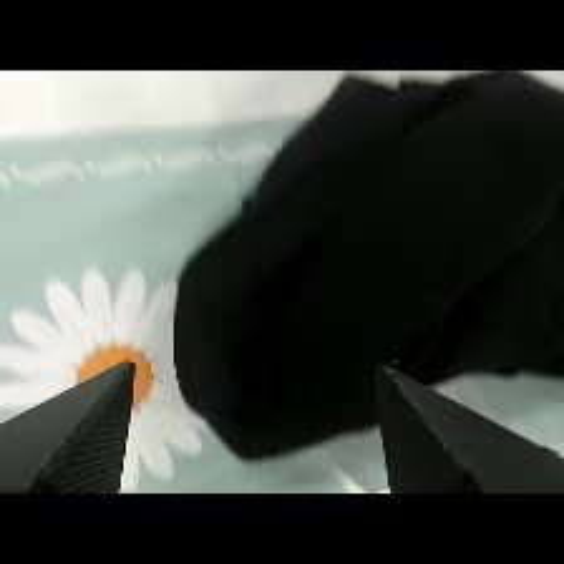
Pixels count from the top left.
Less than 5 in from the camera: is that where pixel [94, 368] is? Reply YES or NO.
NO
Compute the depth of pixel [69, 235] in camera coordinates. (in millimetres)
299 mm
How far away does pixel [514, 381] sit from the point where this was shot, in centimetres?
39.8 cm
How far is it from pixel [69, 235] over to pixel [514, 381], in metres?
0.293 m
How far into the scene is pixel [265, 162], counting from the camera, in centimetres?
33.6 cm
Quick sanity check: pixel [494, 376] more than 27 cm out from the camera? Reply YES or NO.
YES
